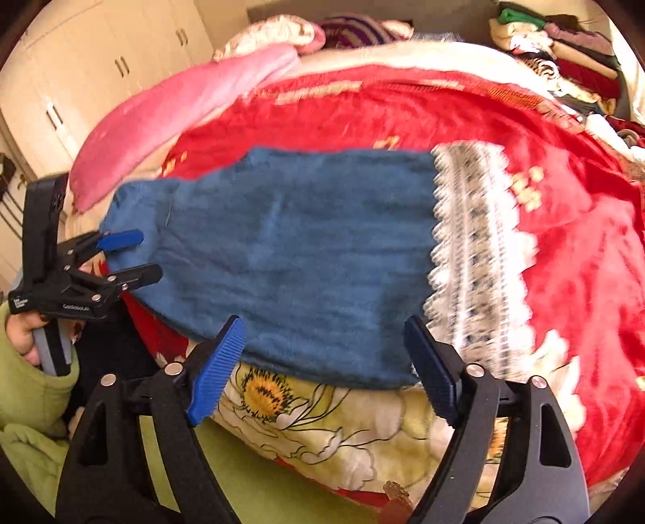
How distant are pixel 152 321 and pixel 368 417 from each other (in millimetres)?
230

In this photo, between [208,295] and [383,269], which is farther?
[208,295]

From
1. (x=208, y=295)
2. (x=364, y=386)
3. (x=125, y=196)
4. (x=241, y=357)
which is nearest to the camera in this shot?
(x=364, y=386)

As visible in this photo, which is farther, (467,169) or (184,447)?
(467,169)

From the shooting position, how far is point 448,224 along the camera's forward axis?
0.164 metres

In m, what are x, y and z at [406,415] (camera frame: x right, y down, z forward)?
(0.048, 0.090, 0.115)

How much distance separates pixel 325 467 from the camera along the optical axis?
0.380 ft

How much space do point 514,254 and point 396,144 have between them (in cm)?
19.4

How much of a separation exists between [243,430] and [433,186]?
247mm

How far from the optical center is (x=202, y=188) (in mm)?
280

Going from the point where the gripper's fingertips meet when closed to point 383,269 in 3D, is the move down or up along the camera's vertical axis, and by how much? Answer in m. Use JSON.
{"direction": "up", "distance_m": 0.028}

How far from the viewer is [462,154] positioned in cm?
18.3

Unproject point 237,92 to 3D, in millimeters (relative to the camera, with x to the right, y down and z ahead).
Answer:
(-307, -595, 717)

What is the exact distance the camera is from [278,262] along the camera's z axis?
0.190 metres

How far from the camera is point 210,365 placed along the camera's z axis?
0.078m

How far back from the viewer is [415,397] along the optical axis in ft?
0.394

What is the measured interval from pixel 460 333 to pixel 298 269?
0.119m

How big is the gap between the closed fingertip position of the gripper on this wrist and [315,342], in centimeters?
2.9

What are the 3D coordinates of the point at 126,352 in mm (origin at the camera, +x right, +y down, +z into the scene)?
(-225, 109, 205)

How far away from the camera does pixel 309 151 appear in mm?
268

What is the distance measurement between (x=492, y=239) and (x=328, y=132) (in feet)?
0.849

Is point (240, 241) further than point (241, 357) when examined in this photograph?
Yes

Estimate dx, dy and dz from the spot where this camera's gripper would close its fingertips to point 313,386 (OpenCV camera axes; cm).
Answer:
(-0.6, 4.5, 1.2)

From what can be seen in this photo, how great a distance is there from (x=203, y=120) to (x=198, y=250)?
0.671 metres

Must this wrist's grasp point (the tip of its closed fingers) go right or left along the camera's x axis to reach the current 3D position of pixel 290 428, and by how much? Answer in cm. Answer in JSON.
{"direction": "left", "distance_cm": 2.2}

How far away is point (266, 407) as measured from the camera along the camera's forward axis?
0.142m

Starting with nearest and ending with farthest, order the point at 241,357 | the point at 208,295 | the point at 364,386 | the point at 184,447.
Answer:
1. the point at 184,447
2. the point at 364,386
3. the point at 241,357
4. the point at 208,295
